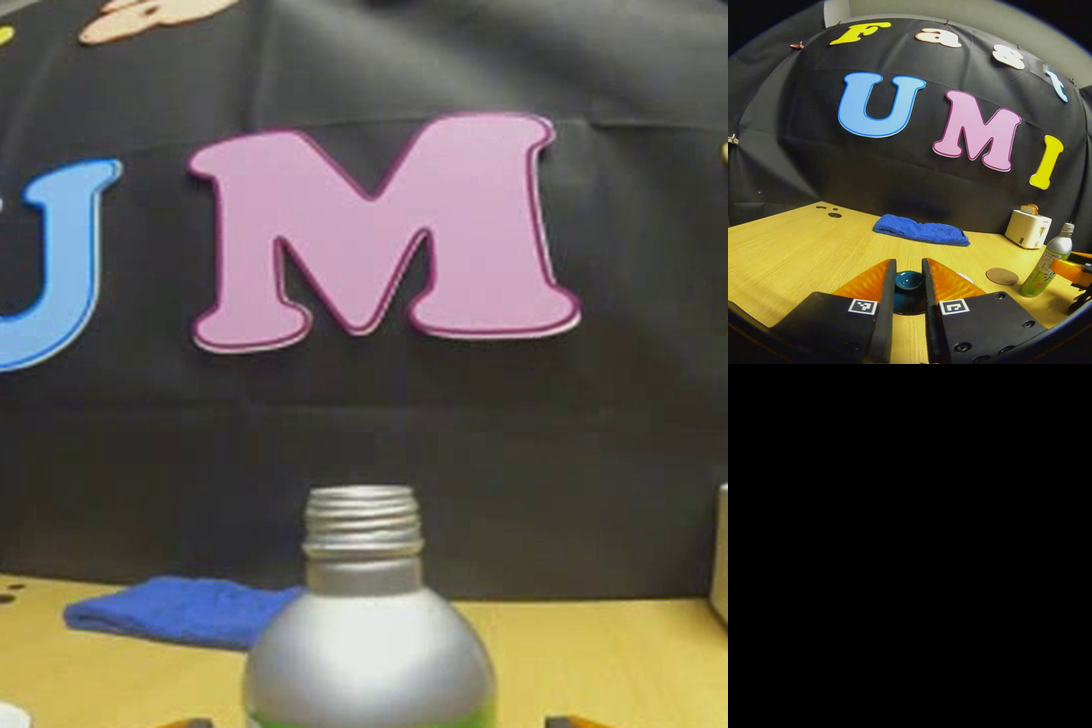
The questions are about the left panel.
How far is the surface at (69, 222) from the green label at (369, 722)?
about 848 mm
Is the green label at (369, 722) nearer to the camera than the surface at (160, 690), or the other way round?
the green label at (369, 722)
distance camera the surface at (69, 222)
about 816 mm
